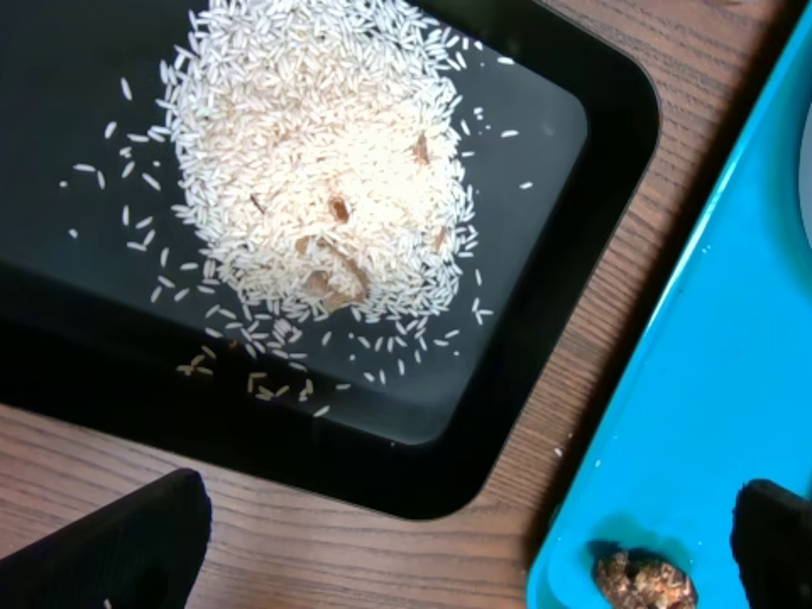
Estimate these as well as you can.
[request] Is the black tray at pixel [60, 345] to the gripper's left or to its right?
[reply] Left
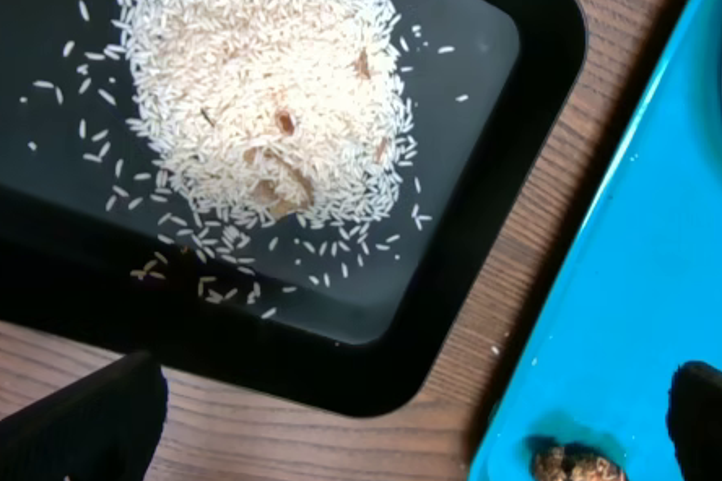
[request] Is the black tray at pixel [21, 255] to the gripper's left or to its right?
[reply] Left
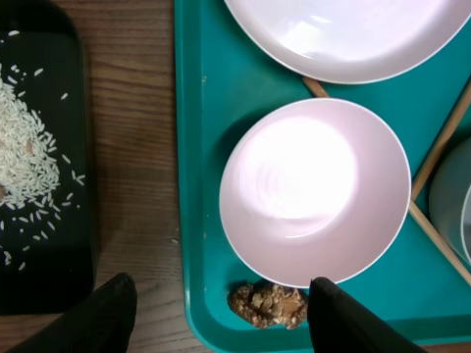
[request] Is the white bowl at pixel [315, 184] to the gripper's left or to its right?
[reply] Right
